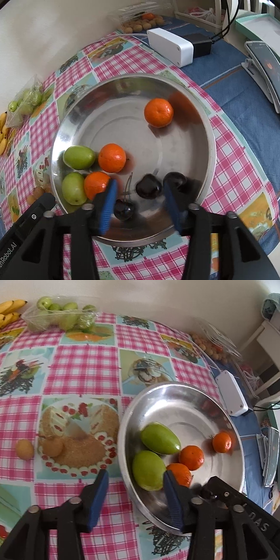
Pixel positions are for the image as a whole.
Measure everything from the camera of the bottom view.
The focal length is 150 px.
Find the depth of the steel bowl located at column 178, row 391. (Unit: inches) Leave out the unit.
9.2
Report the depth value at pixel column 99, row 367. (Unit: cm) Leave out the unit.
23.4
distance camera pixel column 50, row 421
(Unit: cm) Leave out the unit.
16.8
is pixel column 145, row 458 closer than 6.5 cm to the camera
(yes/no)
No
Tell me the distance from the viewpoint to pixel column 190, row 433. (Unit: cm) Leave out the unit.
23.5
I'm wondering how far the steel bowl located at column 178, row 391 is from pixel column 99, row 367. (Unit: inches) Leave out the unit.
5.6
